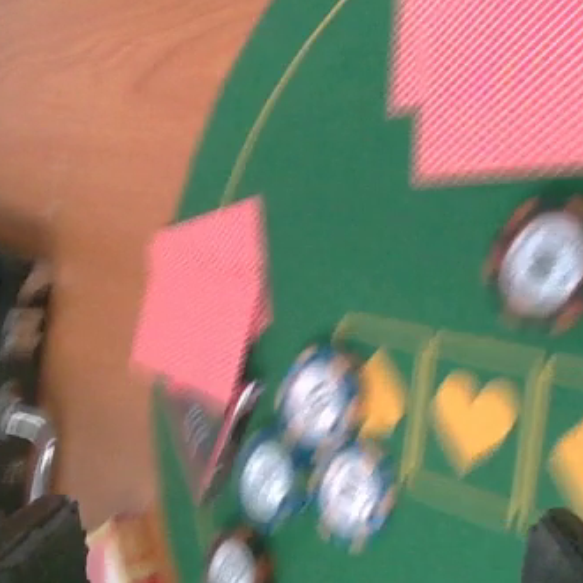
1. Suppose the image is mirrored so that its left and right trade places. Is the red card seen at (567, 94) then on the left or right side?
Left.
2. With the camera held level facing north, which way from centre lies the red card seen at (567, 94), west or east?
East.
